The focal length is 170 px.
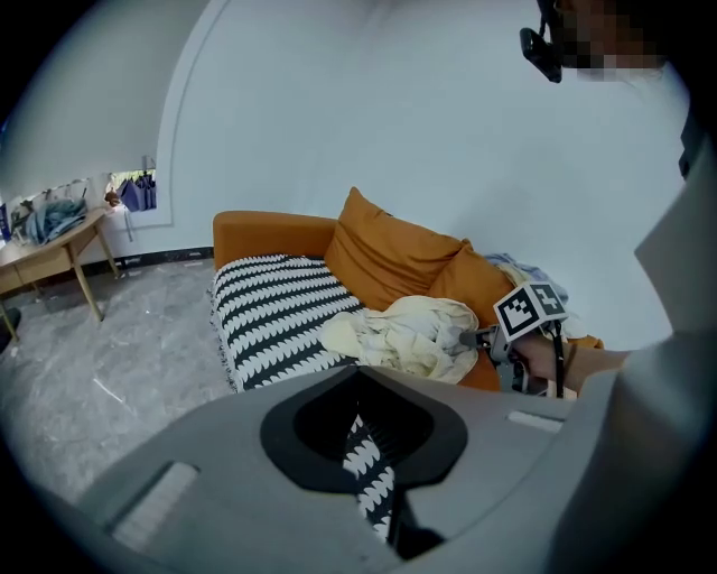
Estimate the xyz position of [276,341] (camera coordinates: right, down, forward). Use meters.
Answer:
(-0.187, 0.134, 0.362)

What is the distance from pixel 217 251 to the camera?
501mm

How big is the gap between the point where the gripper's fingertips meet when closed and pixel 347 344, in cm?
27.9

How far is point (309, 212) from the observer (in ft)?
4.066

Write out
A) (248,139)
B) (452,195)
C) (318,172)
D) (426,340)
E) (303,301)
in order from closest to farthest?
(426,340) < (303,301) < (452,195) < (248,139) < (318,172)

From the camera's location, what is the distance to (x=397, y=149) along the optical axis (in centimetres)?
67.1

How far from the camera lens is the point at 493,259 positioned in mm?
420

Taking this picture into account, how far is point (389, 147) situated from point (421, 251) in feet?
2.060

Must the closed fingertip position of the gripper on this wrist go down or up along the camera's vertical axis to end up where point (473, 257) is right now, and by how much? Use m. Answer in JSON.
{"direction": "up", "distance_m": 0.122}

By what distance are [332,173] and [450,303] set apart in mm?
1084

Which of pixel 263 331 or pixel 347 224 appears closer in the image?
pixel 263 331

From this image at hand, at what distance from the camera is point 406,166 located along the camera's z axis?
0.661m

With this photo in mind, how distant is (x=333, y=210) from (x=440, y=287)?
0.898 m

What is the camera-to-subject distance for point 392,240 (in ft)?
1.691

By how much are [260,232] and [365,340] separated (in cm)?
51.6

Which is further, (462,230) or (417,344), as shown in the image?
(462,230)

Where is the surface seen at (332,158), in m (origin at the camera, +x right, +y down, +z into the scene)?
(-0.165, -0.844, 0.988)

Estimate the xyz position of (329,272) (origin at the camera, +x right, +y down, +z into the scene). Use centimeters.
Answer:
(-11.1, -4.5, 69.7)

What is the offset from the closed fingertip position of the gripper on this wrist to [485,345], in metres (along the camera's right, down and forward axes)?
(0.219, 0.056, 0.138)

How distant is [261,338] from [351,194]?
0.614 m

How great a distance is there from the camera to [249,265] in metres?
0.550

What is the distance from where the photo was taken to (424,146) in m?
0.582

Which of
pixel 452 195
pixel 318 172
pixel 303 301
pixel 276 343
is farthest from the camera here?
pixel 318 172

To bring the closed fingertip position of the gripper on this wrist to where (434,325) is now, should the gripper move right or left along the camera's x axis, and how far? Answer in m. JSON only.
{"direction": "right", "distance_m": 0.154}

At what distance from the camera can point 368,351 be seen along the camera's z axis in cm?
36.8

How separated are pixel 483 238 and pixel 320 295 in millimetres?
598

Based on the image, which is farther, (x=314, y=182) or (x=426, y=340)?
(x=314, y=182)
